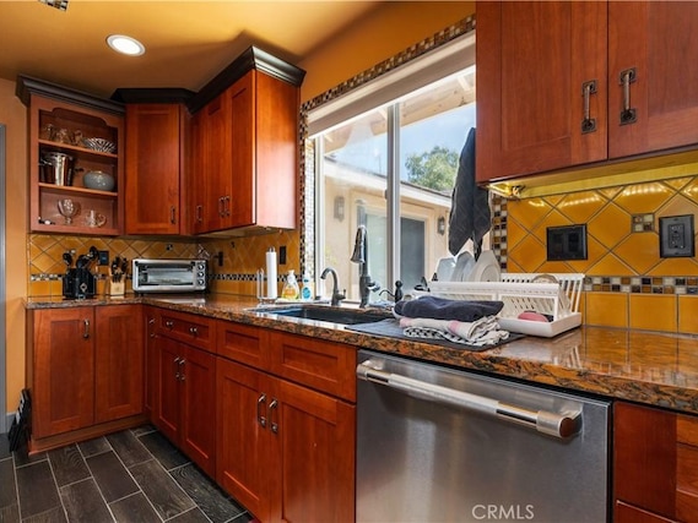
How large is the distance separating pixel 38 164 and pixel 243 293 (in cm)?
160

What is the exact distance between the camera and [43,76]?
2.49 m

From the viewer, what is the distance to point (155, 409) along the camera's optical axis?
90.9 inches

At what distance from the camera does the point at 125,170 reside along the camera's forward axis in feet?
8.91

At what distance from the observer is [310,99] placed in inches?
90.1

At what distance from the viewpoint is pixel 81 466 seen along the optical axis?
2.00 metres

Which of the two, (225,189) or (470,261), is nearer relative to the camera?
(470,261)

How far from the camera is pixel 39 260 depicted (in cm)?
263

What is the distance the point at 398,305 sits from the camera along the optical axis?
1.16m

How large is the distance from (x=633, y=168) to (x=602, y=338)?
504mm

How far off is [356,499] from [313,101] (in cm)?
208

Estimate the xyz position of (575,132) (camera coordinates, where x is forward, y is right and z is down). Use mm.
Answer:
(980, 601, -341)

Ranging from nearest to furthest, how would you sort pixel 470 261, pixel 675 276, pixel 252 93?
pixel 675 276 → pixel 470 261 → pixel 252 93

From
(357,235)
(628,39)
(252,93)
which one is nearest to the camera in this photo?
(628,39)

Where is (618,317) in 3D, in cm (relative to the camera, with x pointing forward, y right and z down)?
(118, 86, 18)

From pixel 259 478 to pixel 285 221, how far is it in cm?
141

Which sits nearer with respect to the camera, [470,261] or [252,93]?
[470,261]

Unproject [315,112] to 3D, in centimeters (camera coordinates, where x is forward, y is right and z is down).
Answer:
(228, -21, -93)

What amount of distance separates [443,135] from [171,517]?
6.93 feet

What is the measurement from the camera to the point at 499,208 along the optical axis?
1.45 meters

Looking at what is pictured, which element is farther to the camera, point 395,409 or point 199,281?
point 199,281

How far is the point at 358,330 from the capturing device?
3.68 feet

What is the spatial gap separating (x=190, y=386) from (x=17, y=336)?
5.35 ft
